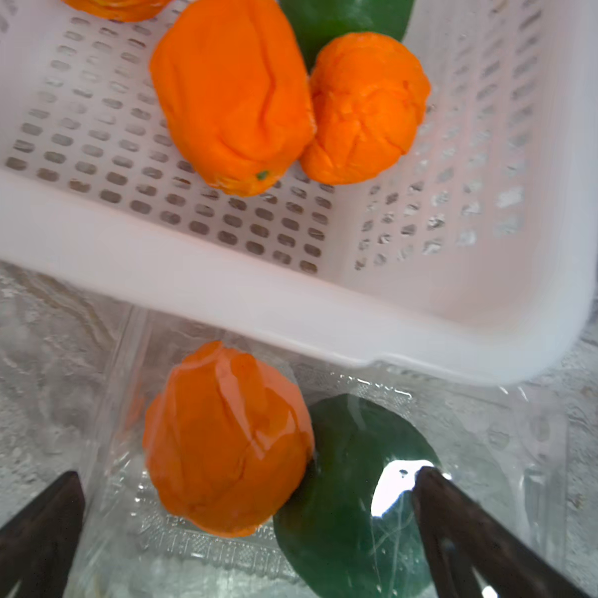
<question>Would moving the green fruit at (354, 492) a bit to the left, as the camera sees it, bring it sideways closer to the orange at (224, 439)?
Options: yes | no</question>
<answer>yes</answer>
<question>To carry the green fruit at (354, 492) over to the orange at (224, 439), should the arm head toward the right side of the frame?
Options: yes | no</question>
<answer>no</answer>
